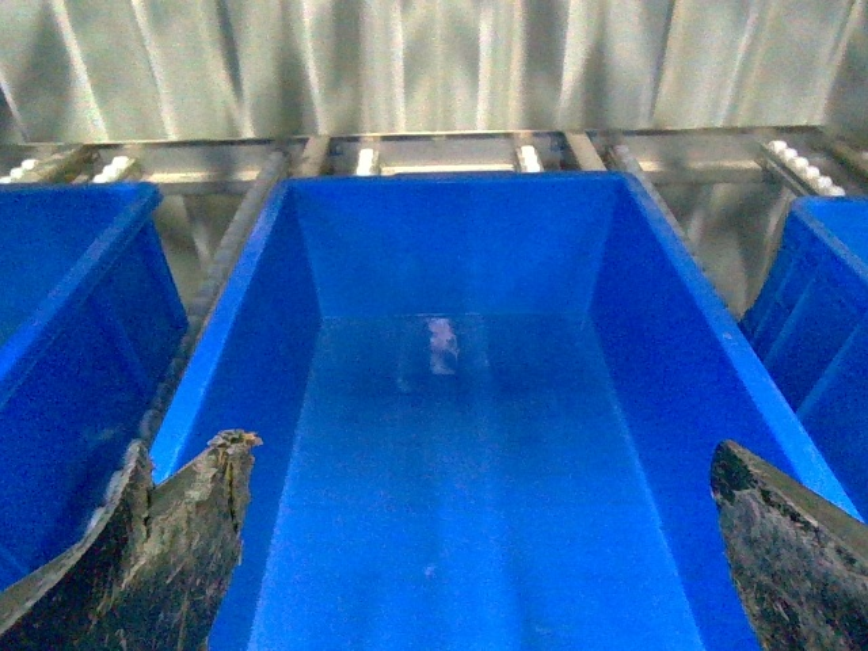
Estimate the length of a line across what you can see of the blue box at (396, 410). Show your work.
Real size ≈ 35.5 cm
Edge pixels: (170, 410), (791, 411)
Size in pixels = √((791 − 170)² + (411 − 410)²) = 621 px
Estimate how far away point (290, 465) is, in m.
0.49
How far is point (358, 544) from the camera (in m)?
0.43
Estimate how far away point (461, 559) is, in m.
0.42
